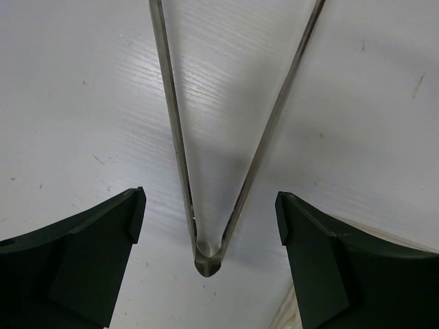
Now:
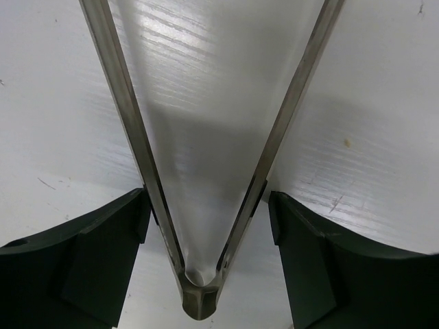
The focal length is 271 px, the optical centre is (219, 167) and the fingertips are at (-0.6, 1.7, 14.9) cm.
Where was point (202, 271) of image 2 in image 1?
[210, 241]
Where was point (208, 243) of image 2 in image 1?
[216, 219]
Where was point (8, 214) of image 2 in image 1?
[65, 185]
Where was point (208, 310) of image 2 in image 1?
[214, 270]
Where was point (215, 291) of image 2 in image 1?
[219, 261]
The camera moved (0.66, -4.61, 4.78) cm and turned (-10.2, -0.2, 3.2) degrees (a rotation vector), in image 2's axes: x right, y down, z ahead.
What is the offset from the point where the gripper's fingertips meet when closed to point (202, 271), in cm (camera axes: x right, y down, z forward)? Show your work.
In image 1: (210, 241)
Lens distortion: small
Corrected for the turn = (210, 241) rotated by (10.2, 0.2, -3.2) degrees = (214, 191)
Disparity in y = 191 - 271 = -80 px
Pixels from centre = 191 - 167 = 24 px
Depth = (focal length * move down - pixels from centre * move ahead) / disparity = (271 * (-4.61) - 24 * 4.78) / (-80) = (-1249.31 - 114.72) / (-80) = -1364.03 / (-80) = 17.1 cm
Right of the camera = (x - centre x) * depth / focal length = (202 - 219) * 17.1 / 271 = -1.1 cm
Down from the camera = (y - centre y) * depth / focal length = (271 - 167) * 17.1 / 271 = 6.6 cm
From the fingertips = (right, down, depth) - fingertips = (-1.1, 6.6, 17.1) - (-0.6, 1.7, 14.9) = (-0.5, 4.9, 2.2) cm
Between the fingers? no
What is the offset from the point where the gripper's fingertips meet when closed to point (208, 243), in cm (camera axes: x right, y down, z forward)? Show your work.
In image 1: (216, 219)
Lens distortion: small
Corrected for the turn = (216, 219) rotated by (10.2, 0.2, -3.2) degrees = (219, 170)
Disparity in y = 170 - 243 = -73 px
Pixels from centre = 170 - 167 = 3 px
Depth = (focal length * move down - pixels from centre * move ahead) / disparity = (271 * (-4.61) - 3 * 4.78) / (-73) = (-1249.31 - 14.34) / (-73) = -1263.65 / (-73) = 17.3 cm
Right of the camera = (x - centre x) * depth / focal length = (208 - 219) * 17.3 / 271 = -0.7 cm
Down from the camera = (y - centre y) * depth / focal length = (243 - 167) * 17.3 / 271 = 4.9 cm
From the fingertips = (right, down, depth) - fingertips = (-0.7, 4.9, 17.3) - (-0.6, 1.7, 14.9) = (-0.1, 3.2, 2.4) cm
Between the fingers? no
